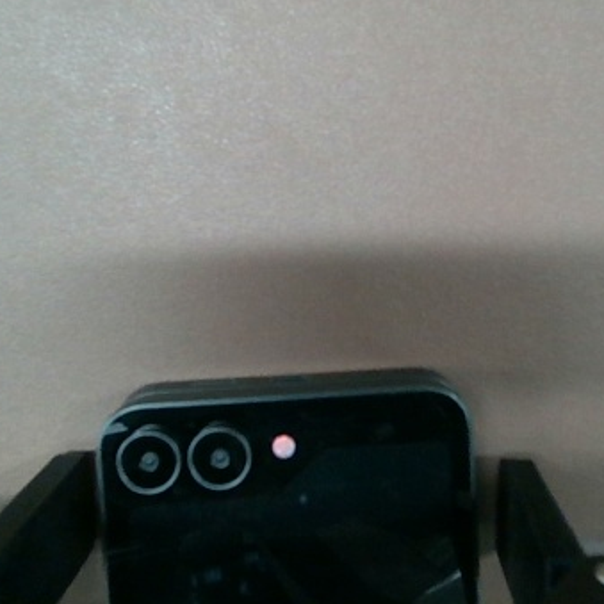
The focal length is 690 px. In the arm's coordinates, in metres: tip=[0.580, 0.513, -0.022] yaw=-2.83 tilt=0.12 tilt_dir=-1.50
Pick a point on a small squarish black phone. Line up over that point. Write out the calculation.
Small squarish black phone: at (293, 546)
Spot straight below the gripper: (303, 476)
Error right in the image ≈ -0.001 m
Error up in the image ≈ -0.002 m
Image right, in the arm's axes = (cos(yaw), sin(yaw)) = (cos(-2.83), sin(-2.83)) = (-0.952, -0.307)
Image up, in the arm's axes = (-sin(yaw), cos(yaw)) = (0.307, -0.952)
Move = error right × image right + error up × image up = -0.001 × (-0.952, -0.307) + (-0.002) × (0.307, -0.952) = (0.000, 0.002) m
Target = tip + move = (0.580, 0.513) + (0.000, 0.002) = (0.580, 0.515) m
Length of the move = √(0.000² + 0.002²) = 0.002 m
Lined up to begin with (within 0.02 m)? 0.002 < 0.02, so yes
